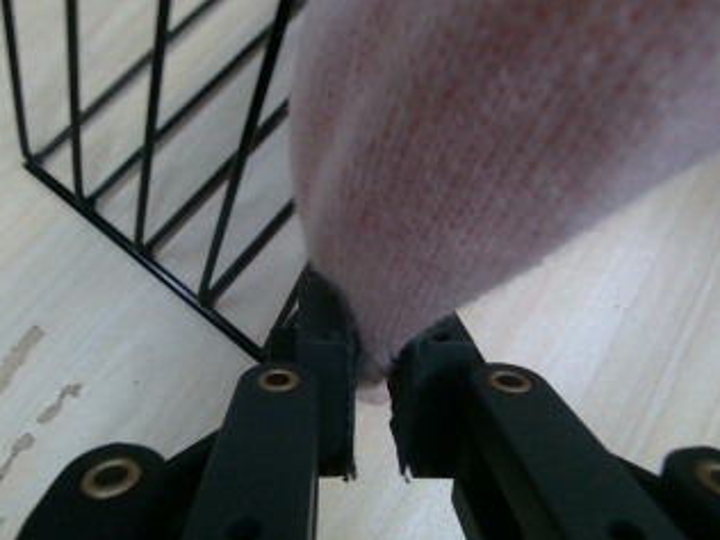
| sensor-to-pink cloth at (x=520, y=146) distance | 0.062 m. |
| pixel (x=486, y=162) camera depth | 0.065 m. |
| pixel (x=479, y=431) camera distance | 0.071 m. |
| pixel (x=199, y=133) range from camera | 0.211 m. |
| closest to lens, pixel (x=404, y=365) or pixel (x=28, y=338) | Pixel (x=404, y=365). |
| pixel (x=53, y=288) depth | 0.184 m. |
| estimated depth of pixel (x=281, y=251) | 0.200 m. |
